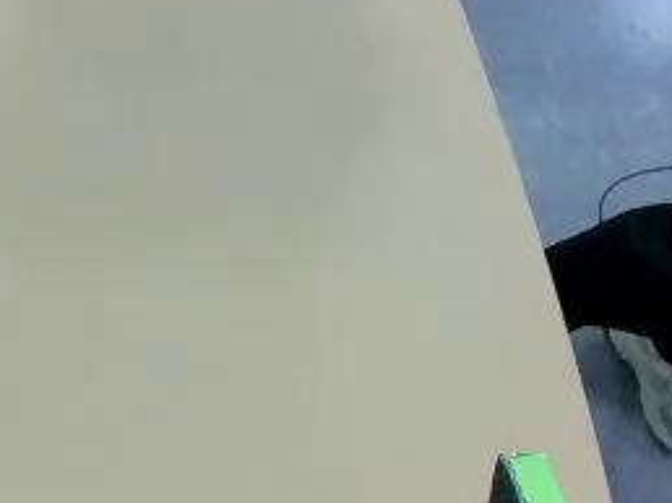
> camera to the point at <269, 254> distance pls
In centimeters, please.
It's about 57.9 cm away.
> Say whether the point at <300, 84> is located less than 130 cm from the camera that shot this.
Yes
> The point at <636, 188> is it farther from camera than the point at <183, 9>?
Yes
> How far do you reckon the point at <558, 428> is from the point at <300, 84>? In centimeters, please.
Close to 28.8 cm.
